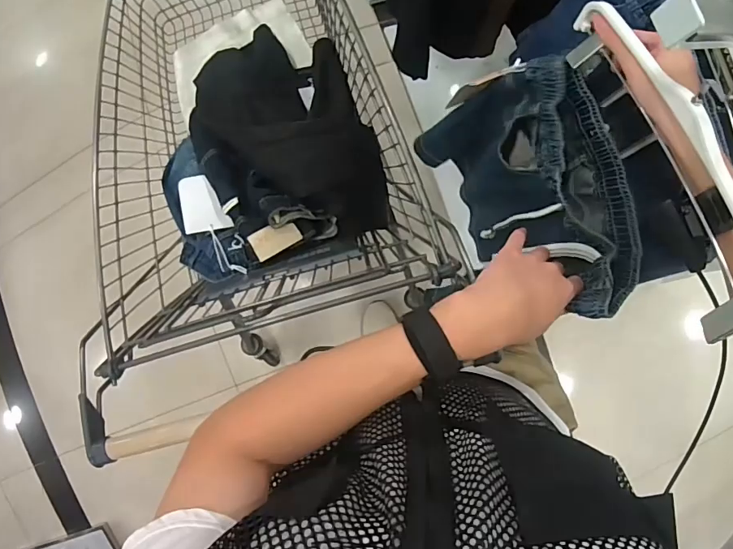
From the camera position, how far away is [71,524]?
4.595 feet

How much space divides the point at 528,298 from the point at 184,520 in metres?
0.321

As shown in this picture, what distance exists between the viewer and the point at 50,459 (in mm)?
1421

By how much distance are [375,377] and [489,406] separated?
116mm

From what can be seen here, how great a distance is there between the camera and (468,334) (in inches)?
15.42

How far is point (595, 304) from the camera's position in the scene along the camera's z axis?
0.427 metres

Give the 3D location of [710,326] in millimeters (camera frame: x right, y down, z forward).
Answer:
(238, 28, 287)

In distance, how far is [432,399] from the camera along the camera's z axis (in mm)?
422

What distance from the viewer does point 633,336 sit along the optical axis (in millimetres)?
1307

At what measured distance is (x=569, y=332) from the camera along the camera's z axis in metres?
1.347

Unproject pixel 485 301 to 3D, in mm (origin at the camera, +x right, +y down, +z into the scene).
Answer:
(97, 21, 400)

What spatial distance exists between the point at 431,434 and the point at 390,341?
0.268 feet

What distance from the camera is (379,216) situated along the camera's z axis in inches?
33.33

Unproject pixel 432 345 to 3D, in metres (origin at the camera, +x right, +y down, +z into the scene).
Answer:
(0.052, 0.056, 0.392)

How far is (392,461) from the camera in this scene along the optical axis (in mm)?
333
